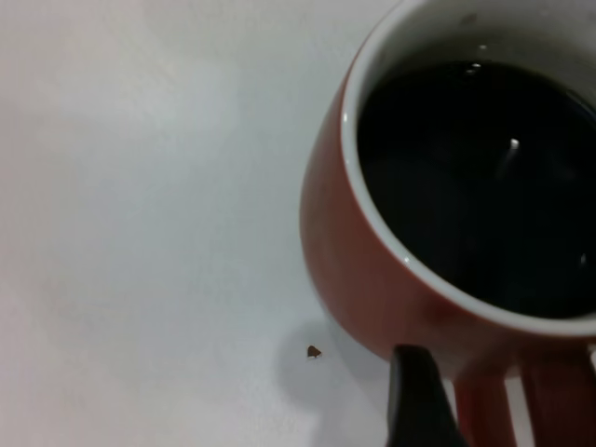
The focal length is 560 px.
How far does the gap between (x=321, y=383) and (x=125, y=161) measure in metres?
0.106

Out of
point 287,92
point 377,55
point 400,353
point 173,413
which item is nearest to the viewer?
point 400,353

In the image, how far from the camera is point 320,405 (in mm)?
189

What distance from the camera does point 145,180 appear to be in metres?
0.207

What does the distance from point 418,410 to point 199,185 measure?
13.2cm

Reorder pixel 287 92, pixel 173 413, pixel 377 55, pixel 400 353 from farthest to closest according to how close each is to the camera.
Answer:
pixel 287 92, pixel 173 413, pixel 377 55, pixel 400 353

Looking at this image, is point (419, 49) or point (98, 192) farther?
point (98, 192)

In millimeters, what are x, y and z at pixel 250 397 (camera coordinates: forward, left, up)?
(189, 14, -56)

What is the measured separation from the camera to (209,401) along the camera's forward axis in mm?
189

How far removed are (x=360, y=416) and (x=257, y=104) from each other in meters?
0.119

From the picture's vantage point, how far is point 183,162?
209mm

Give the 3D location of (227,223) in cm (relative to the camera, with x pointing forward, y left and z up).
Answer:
(20.4, 2.4, 0.2)

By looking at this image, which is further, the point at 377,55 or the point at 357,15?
the point at 357,15

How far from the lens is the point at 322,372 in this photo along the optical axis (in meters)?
0.192

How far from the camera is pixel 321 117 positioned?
21.6cm

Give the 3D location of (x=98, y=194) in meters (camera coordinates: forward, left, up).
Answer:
(0.205, 0.070, 0.012)

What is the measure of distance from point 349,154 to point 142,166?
10.5 centimetres

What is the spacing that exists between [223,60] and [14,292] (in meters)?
0.113

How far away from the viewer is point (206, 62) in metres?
0.218

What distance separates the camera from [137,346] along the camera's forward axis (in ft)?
0.630

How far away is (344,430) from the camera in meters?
0.188

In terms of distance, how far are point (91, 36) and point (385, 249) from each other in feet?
0.520
